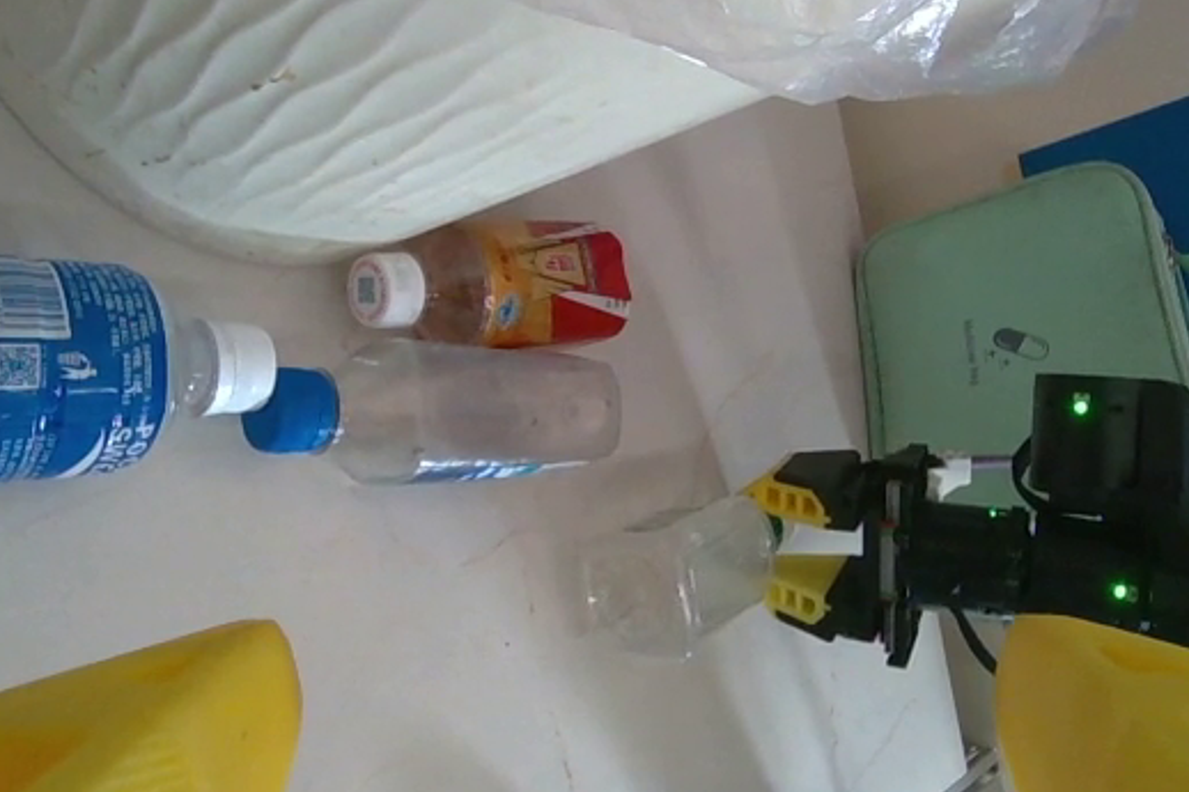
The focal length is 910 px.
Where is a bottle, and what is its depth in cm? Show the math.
Position in the image: (412, 412)
Opposite edges: (431, 345), (431, 480)
Apparent size = 480 - 345 = 135 px
Physical size ≈ 5.2 cm
Distance from the camera = focal length · physical size / apparent size = 910 · 5.2 / 135 = 35.1 cm
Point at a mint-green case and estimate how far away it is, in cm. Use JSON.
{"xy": [1050, 274], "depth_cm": 64.9}
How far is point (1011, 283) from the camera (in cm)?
66.5
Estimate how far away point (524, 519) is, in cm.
42.8
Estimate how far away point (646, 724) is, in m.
0.454
